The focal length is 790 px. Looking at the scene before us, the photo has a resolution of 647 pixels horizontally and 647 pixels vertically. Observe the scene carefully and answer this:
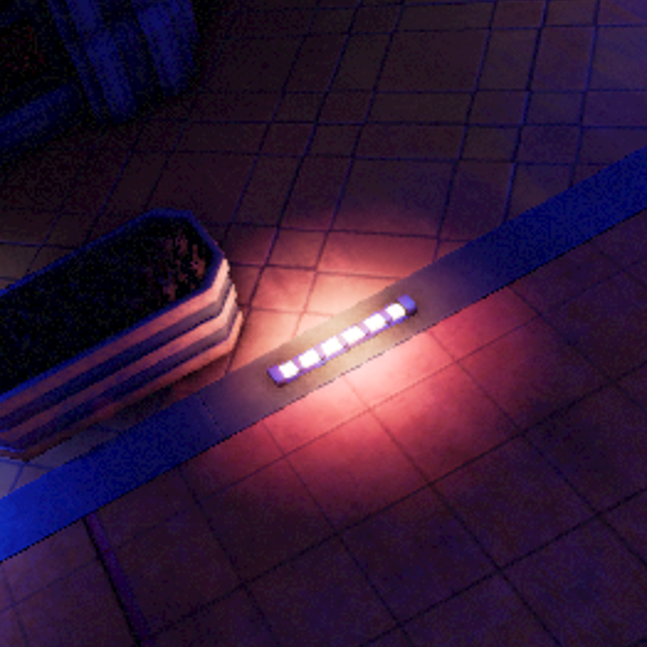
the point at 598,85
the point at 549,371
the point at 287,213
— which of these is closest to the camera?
the point at 549,371

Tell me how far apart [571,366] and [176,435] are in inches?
110

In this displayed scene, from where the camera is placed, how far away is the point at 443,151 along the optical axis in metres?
7.36

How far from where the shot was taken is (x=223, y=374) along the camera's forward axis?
20.1 ft

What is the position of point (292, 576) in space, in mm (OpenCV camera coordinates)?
(-217, 1661, 5106)

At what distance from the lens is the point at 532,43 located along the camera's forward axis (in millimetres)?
8087

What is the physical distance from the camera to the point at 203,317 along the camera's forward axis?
18.9ft

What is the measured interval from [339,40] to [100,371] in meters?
4.68

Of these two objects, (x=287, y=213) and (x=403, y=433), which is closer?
(x=403, y=433)

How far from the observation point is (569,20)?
323 inches

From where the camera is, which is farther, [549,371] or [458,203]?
[458,203]

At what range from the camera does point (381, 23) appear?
860 cm

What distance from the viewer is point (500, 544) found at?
203 inches

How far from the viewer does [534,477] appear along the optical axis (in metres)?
5.43

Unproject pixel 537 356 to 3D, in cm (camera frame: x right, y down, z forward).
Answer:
(142, 27, 599)

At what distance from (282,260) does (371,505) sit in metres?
2.34

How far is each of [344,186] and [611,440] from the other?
10.1ft

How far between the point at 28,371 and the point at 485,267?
11.6ft

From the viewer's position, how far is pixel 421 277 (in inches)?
256

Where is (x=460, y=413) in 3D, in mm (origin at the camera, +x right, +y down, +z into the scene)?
(888, 649, 5761)

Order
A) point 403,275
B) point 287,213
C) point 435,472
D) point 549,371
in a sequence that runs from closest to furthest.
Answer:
point 435,472, point 549,371, point 403,275, point 287,213

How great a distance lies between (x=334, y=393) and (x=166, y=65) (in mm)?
4132

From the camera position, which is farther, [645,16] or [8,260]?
[645,16]
